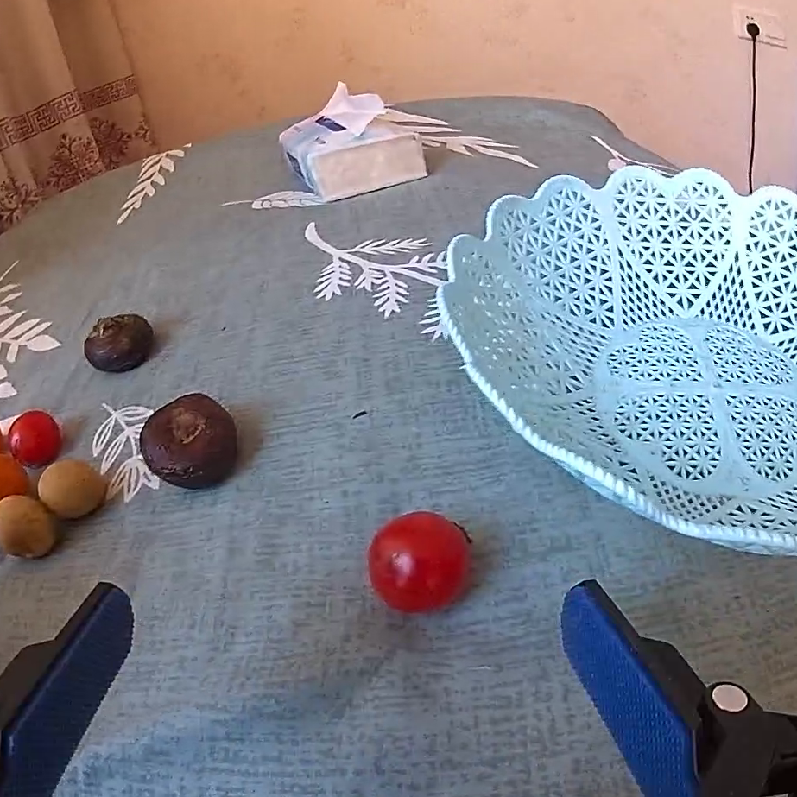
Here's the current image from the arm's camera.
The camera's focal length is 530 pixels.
**If someone wrongly assumed the red tomato located at [417, 557] and the tissue pack were equally far from the camera, would they underestimate or overestimate how big the tissue pack is compared with the red tomato located at [417, 557]?**
underestimate

**Suppose a cable pulls the tissue pack and the red tomato located at [417, 557] toward the lens at the same speed. Does the red tomato located at [417, 557] arrive first?**
yes

**With y pointing up, when moving the mouse from the tissue pack to the red tomato located at [417, 557], is the vertical offset negative or positive?**
negative

